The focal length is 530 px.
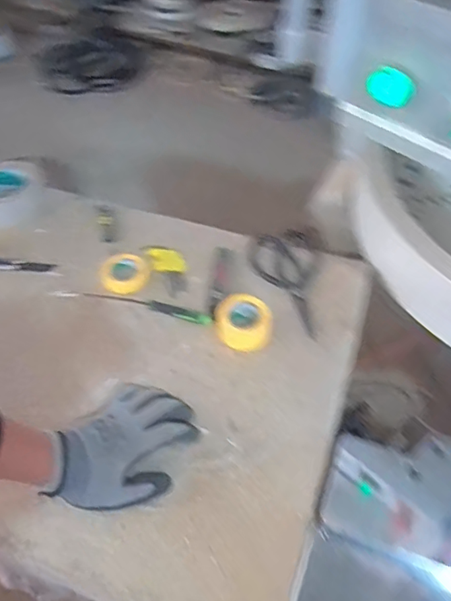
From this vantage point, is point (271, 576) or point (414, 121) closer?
point (414, 121)

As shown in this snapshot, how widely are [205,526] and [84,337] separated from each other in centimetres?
29.1

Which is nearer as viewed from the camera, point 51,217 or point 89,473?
point 89,473

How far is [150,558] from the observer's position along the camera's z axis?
1.812ft

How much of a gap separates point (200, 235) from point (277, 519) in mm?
419

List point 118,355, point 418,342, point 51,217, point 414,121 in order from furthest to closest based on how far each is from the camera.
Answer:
point 418,342, point 51,217, point 118,355, point 414,121

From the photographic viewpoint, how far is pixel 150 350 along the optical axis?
27.29 inches

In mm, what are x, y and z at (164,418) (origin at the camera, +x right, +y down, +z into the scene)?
(-68, 132, 595)

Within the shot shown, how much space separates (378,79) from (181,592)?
19.67 inches

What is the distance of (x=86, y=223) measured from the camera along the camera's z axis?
85.1cm

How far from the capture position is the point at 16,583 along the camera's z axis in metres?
0.795

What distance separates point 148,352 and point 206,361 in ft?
0.252

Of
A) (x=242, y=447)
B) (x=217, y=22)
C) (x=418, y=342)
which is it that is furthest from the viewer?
(x=217, y=22)

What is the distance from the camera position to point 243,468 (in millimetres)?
600

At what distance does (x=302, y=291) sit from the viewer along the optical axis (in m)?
0.750

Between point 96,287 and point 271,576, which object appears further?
point 96,287

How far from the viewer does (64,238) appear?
0.840m

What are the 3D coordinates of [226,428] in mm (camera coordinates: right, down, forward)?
(1, 151, 632)

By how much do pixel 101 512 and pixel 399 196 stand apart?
59.2 centimetres

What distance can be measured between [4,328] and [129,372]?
18.9 centimetres

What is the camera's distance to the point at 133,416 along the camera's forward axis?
0.598 metres

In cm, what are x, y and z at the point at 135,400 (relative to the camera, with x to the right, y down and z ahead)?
(-10.4, 11.6, 61.3)

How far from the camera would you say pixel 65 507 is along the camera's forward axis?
1.926 ft
